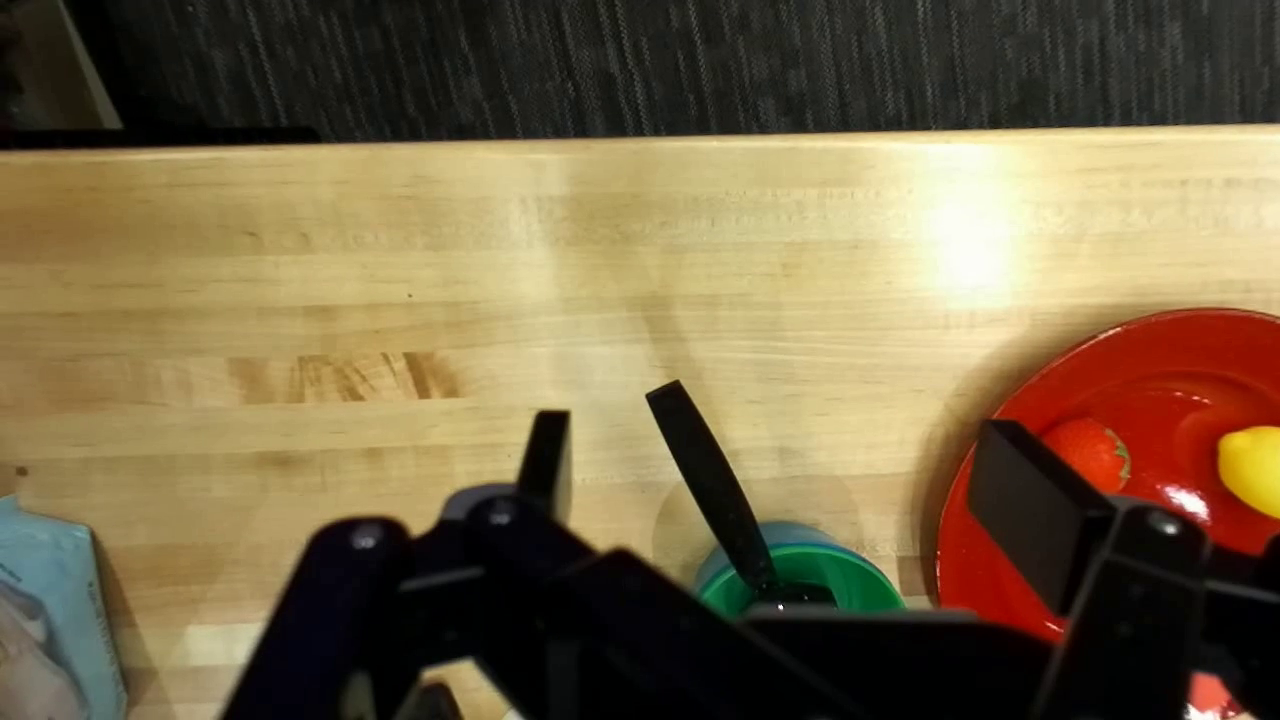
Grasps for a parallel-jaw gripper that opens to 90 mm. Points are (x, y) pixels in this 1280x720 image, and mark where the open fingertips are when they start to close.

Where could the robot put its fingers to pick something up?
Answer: [[672, 494], [752, 456]]

